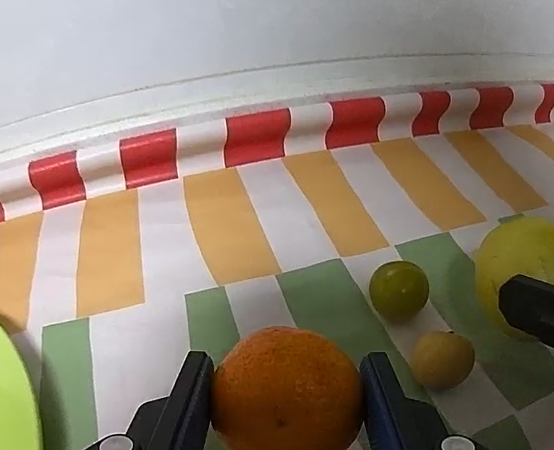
Verify: the orange near [285, 398] has smaller depth from the camera than the small yellow fruit near [442, 359]. Return a boolean. True
Given the large yellow fruit near [531, 258] and point [67, 48], return the one farther from the camera. point [67, 48]
Report the point-to-point distance between the green plate near [1, 374] and the small yellow fruit near [442, 359]. (in cm) Leave out the unit. 19.0
Let me know the depth of the green plate near [1, 374]. (in cm) Leave out the unit. 16.3
